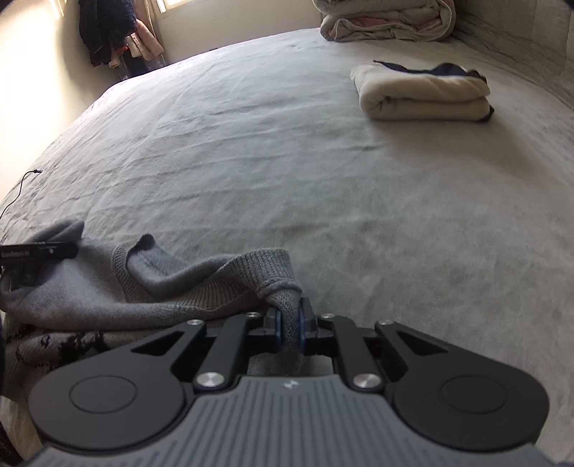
The scene depth at the spot at [211, 142] is 35.8 centimeters.
Of the spot at [508, 187] and the spot at [262, 32], the camera is farther from the spot at [262, 32].
Comparing how far the spot at [398, 212] and the spot at [502, 348] are from the camera, the nearer is the spot at [502, 348].
The spot at [246, 277] appears at a camera distance of 13.2 centimeters.
The estimated depth of the spot at [445, 363] from the camera is 5.7 centimeters.
The spot at [502, 348] lies at a distance from the spot at [262, 32] of about 256.5 centimeters.
A string stretched from the spot at [246, 277] to the spot at [445, 363] would measure 9.9 centimeters.
